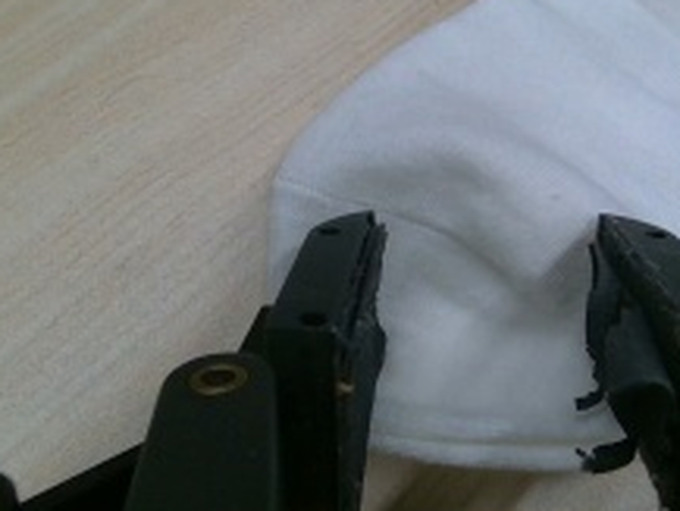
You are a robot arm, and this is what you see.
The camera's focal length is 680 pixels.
the spot at (x=114, y=173) depth value: 12.7 cm.
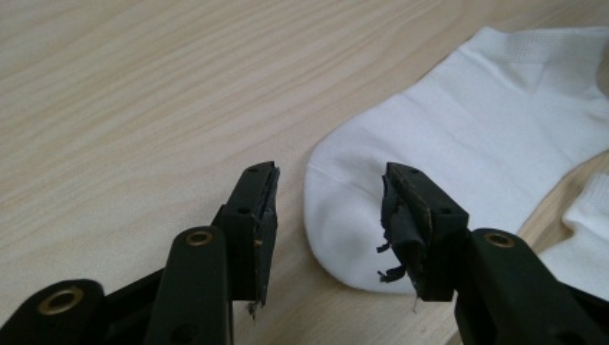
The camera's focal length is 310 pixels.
the spot at (x=402, y=53) depth value: 17.6 cm.
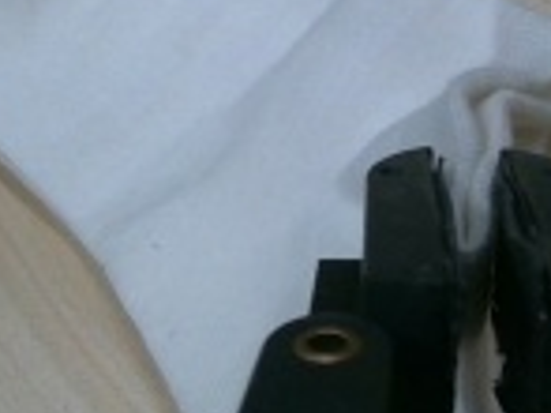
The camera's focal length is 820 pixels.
the spot at (x=43, y=152) depth value: 17.1 cm.
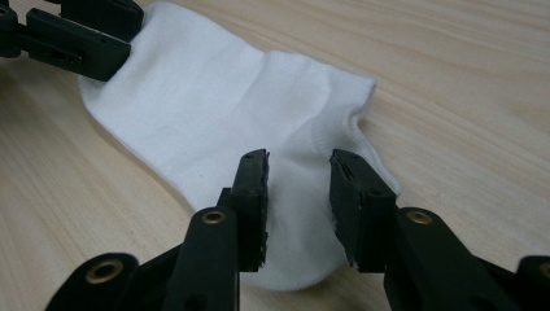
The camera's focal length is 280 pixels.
the spot at (x=83, y=122) depth value: 16.0 cm.
